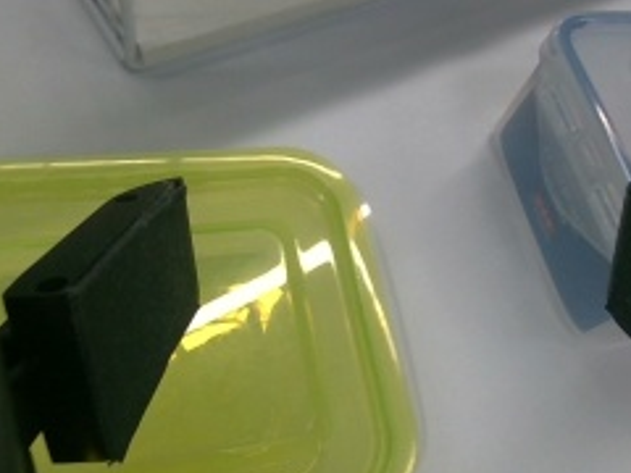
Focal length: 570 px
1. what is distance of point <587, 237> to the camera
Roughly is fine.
about 20 cm
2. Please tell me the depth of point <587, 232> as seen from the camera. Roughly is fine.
about 20 cm
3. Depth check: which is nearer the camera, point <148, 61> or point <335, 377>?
point <335, 377>
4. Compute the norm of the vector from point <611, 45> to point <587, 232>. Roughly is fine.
about 7 cm
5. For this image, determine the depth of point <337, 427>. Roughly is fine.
about 19 cm
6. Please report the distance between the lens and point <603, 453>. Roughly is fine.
about 21 cm
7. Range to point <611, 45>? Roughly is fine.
about 21 cm
